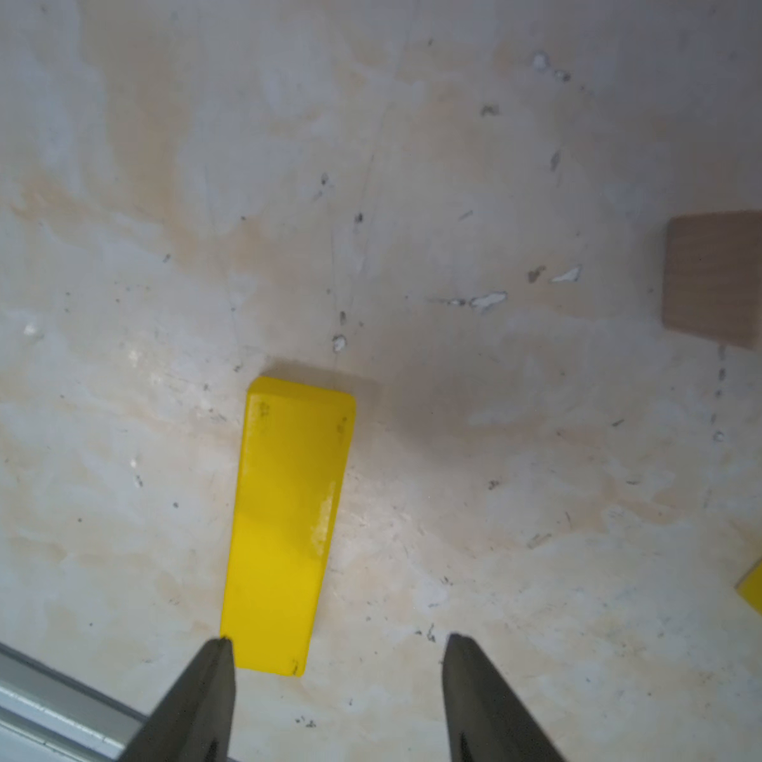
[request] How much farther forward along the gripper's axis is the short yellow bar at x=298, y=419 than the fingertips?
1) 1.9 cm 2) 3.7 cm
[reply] 2)
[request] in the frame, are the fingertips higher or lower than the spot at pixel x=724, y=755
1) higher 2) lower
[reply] 1)
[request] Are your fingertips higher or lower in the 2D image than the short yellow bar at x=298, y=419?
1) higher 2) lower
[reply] 2)
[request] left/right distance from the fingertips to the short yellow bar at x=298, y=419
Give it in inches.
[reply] Left: 0.5 in
